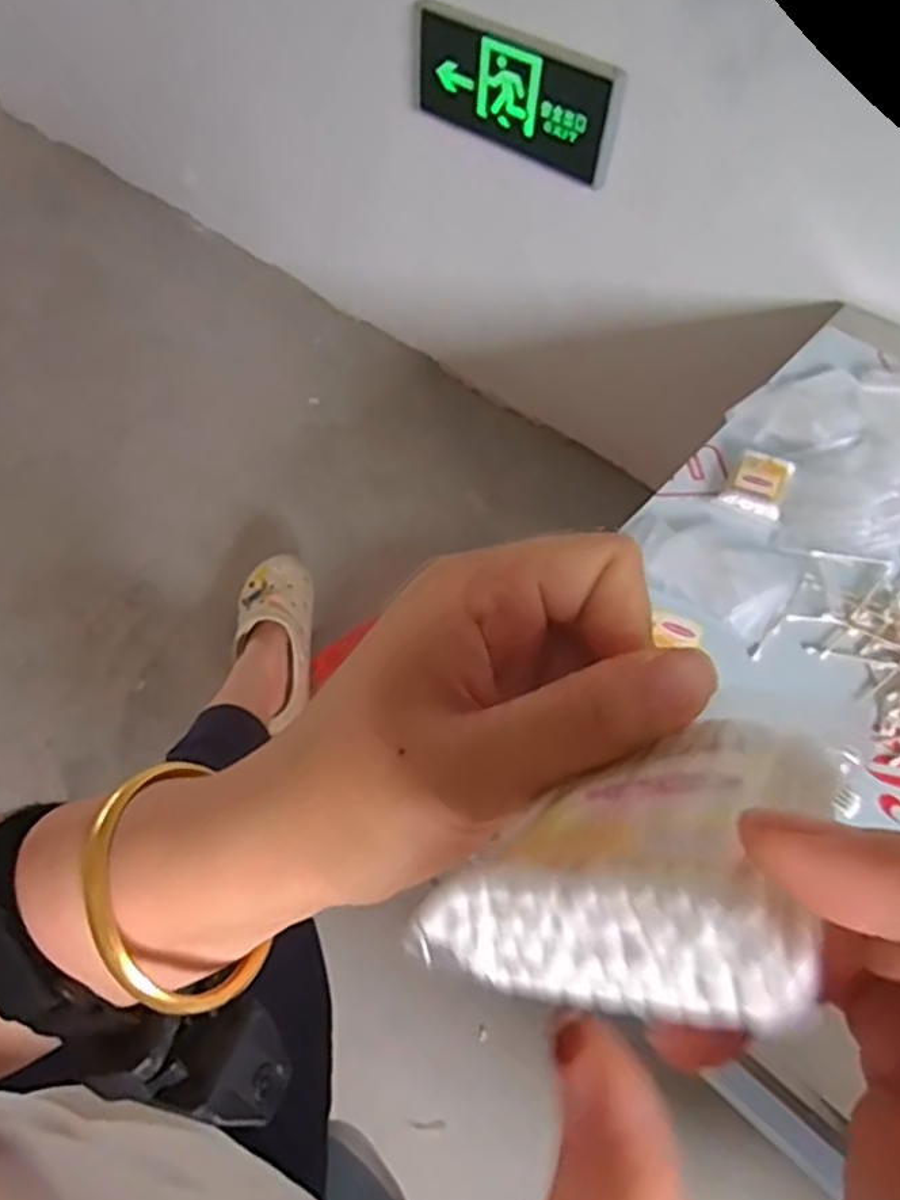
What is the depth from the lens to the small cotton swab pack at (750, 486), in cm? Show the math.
Opposite edges: (729, 474), (786, 493)
Physical size parallel to the image plane ≈ 6.0 cm
Size in pixels = √((786 − 729)² + (493 − 474)²) = 60 px
Focal length ≈ 810 px
Depth = focal length × physical size ÷ size in pixels = 810 × 6.0 ÷ 60 = 81.0 cm
